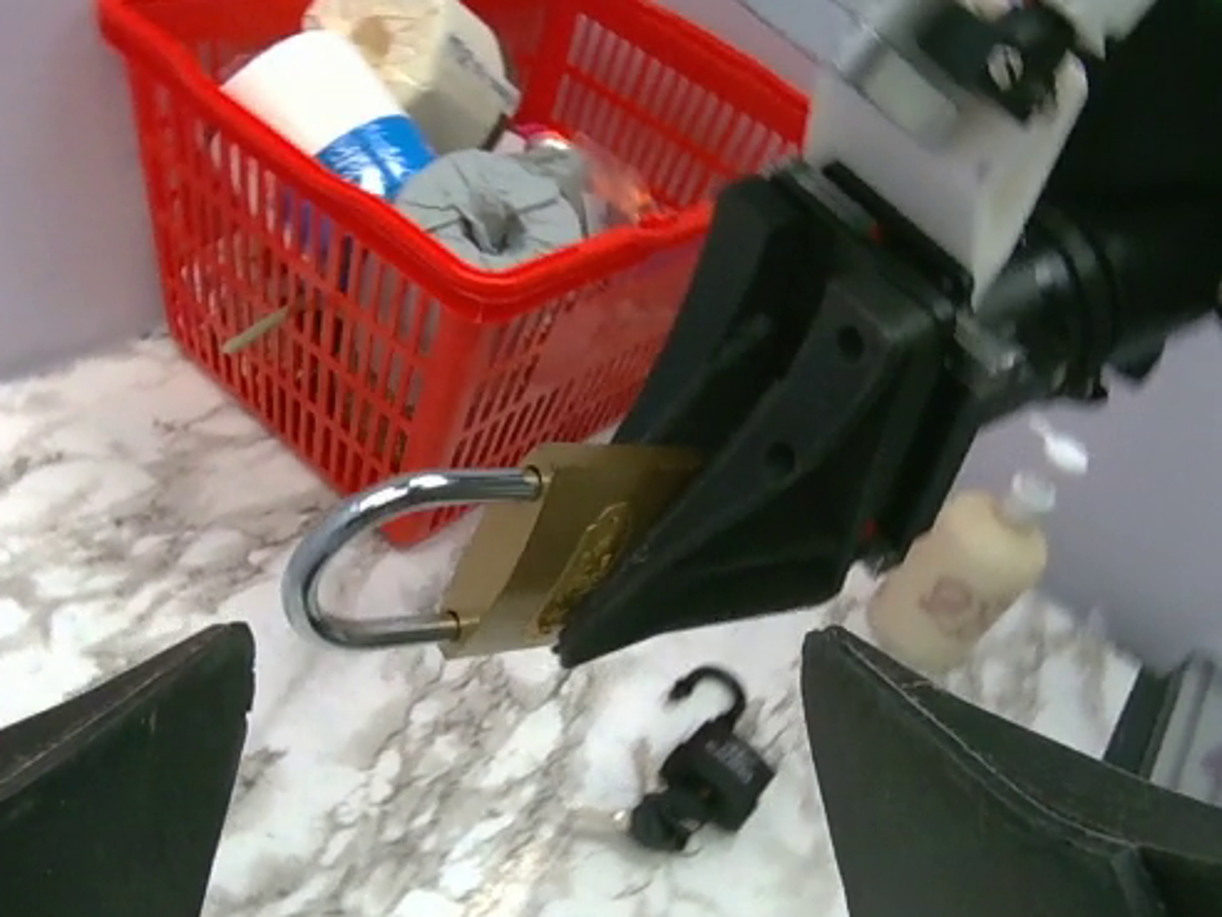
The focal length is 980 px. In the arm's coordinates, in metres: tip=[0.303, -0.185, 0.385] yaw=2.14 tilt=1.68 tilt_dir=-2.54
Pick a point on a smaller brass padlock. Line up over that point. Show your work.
Smaller brass padlock: at (545, 550)
Going straight down, the gripper lands: below the image
Gap right in the image ≈ 0.014 m
Gap up in the image ≈ 0.066 m
Image right, in the arm's axes = (cos(yaw), sin(yaw)) = (cos(2.14), sin(2.14)) = (-0.539, 0.842)
Image up, in the arm's axes = (-sin(yaw), cos(yaw)) = (-0.842, -0.539)
Move = gap right × image right + gap up × image up = 0.014 × (-0.539, 0.842) + 0.066 × (-0.842, -0.539) = (-0.063, -0.024) m
New position = tip + move = (0.303, -0.185) + (-0.063, -0.024) = (0.240, -0.209) m
Distance to move = √((-0.063)² + (-0.024)²) = 0.067 m
Lined up before moving (within 0.02 m)? 0.067 ≥ 0.02, so no
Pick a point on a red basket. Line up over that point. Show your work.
Red basket: at (406, 361)
Going straight down, the gripper lands: below the image
Gap right in the image ≈ -0.024 m
Gap up in the image ≈ 0.343 m
Image right, in the arm's axes = (cos(yaw), sin(yaw)) = (cos(2.14), sin(2.14)) = (-0.539, 0.842)
Image up, in the arm's axes = (-sin(yaw), cos(yaw)) = (-0.842, -0.539)
Move = gap right × image right + gap up × image up = -0.024 × (-0.539, 0.842) + 0.343 × (-0.842, -0.539) = (-0.276, -0.205) m
New position = tip + move = (0.303, -0.185) + (-0.276, -0.205) = (0.027, -0.390) m
Distance to move = √((-0.276)² + (-0.205)²) = 0.344 m
Lined up before moving (within 0.02 m)? 0.344 ≥ 0.02, so no
